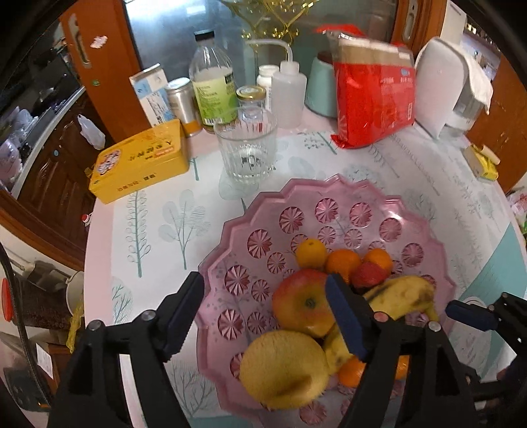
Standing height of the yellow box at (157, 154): 4.9cm
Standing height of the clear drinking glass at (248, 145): 8.0cm
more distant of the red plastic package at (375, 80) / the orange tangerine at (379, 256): The red plastic package
